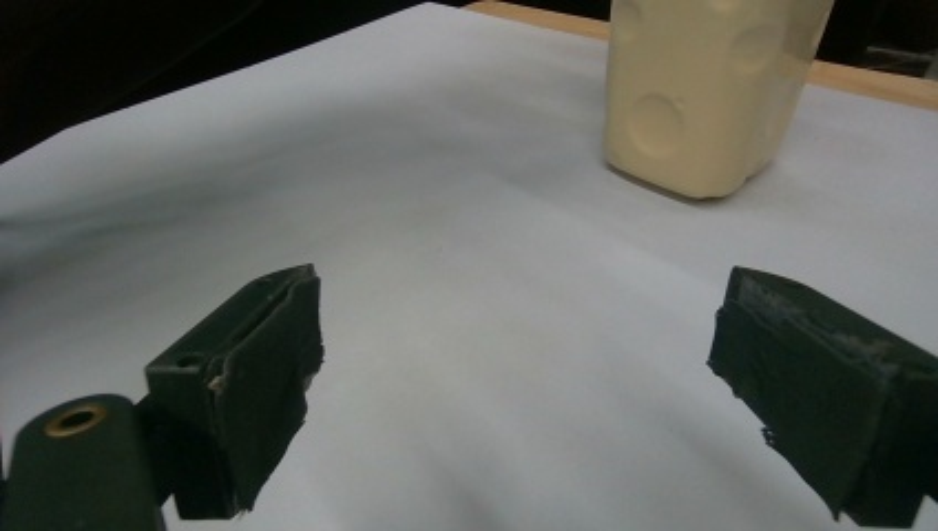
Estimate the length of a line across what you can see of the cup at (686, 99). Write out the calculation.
Real size ≈ 9.4 cm
Edges: (607, 99), (797, 99)
Size in pixels = 797 − 607 = 190 px
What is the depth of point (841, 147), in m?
0.285
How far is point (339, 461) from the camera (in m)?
0.177
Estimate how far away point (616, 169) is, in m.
0.294
